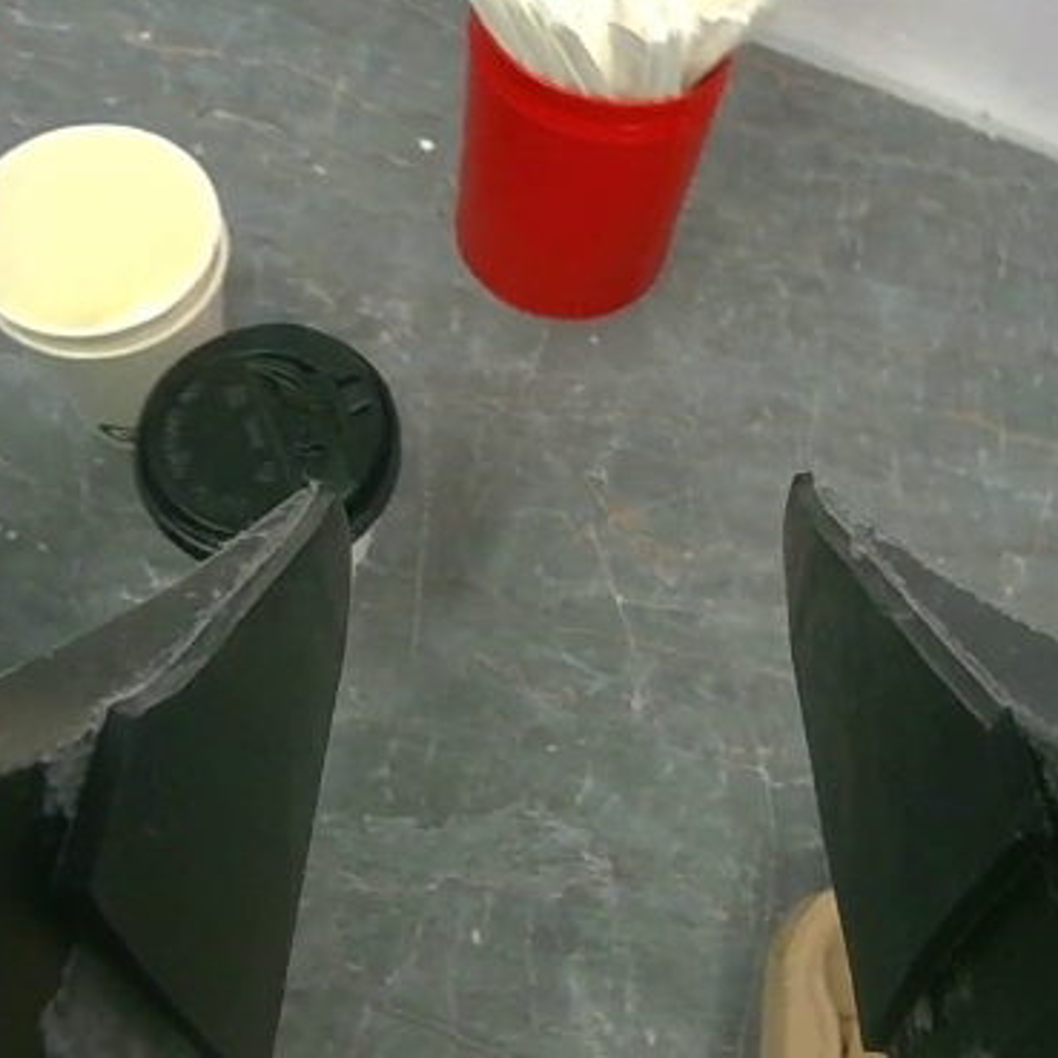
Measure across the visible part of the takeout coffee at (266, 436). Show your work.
Actual size ~ 8.7 cm
Endpoints: (137, 452), (399, 420)
Size in the image = sqrt((399 - 137)**2 + (452 - 420)**2) = 264 px
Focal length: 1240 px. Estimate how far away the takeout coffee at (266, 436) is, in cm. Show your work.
Depth = focal length * actual size / size in the image = 1240 * 8.7 / 264 = 40.9 cm
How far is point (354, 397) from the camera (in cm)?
42.3
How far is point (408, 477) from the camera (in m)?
0.543
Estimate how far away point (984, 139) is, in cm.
68.1
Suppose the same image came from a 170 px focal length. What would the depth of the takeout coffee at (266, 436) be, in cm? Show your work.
Depth = focal length * actual size / size in the image = 170 * 8.7 / 264 = 5.6 cm
